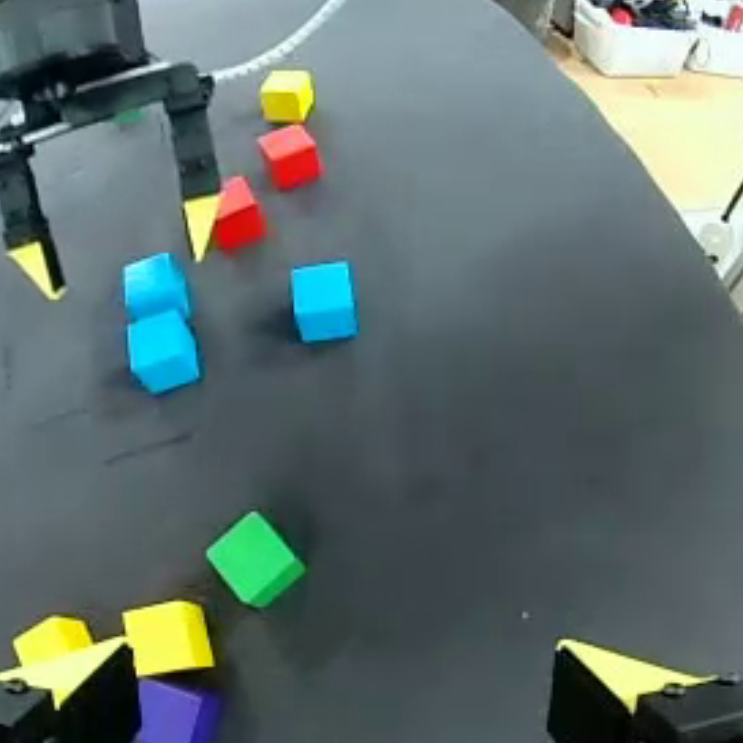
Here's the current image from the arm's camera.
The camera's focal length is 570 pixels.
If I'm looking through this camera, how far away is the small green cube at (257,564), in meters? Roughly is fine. 0.25 meters
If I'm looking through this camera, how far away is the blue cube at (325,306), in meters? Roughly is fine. 0.29 meters
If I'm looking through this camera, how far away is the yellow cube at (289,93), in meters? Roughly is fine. 0.36 meters
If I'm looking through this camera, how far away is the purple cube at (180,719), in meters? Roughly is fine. 0.22 meters
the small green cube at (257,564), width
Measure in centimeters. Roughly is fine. 3 centimeters
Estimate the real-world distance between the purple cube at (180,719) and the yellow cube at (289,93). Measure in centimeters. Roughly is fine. 40 centimeters
